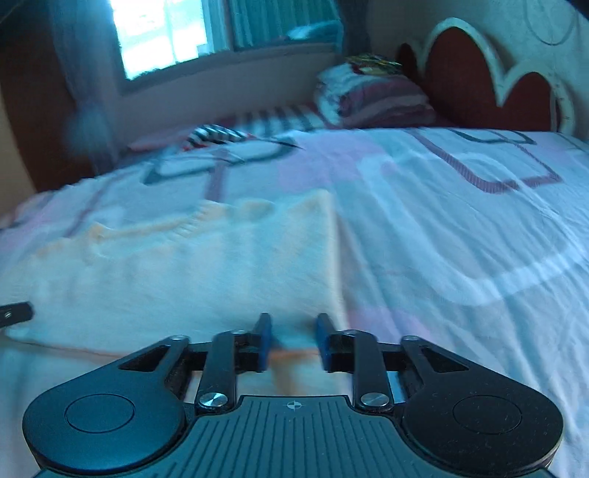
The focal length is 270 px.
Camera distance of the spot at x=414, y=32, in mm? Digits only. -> 1224
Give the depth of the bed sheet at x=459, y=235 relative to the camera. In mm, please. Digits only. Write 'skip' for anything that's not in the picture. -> 222
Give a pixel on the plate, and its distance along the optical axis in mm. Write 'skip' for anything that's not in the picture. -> skip
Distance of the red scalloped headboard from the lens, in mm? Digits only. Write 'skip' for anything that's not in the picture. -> 868
